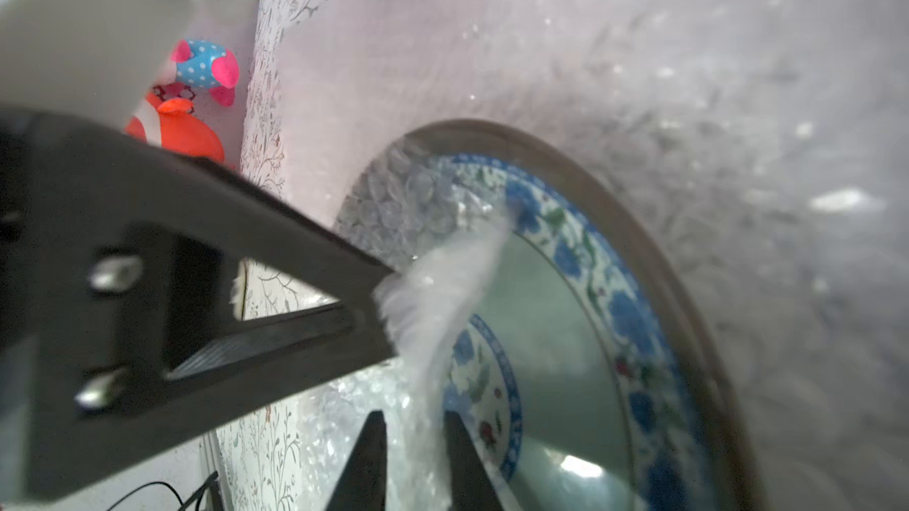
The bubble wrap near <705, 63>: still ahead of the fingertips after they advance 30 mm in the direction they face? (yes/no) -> No.
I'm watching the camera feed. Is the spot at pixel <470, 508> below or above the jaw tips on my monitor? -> Below.
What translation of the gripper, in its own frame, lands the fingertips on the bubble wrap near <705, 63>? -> 59 mm to the right / 86 mm up / 15 mm forward.
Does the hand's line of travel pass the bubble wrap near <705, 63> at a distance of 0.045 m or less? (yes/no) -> No.
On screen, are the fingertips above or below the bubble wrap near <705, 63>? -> Below.
